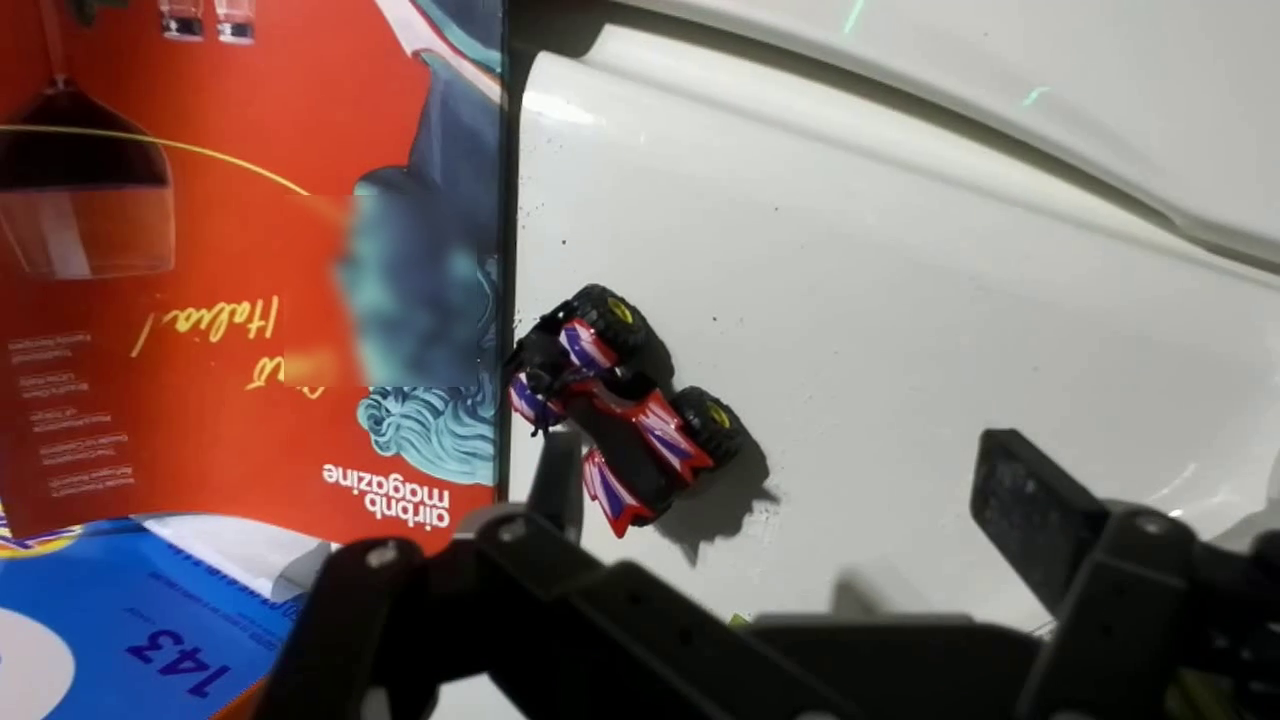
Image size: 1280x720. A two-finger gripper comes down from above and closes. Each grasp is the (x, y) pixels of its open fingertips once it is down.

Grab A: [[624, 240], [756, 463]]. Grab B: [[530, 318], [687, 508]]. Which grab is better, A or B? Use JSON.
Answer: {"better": "B", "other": "slips"}

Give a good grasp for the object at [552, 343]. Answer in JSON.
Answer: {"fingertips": [[578, 439], [682, 350]]}

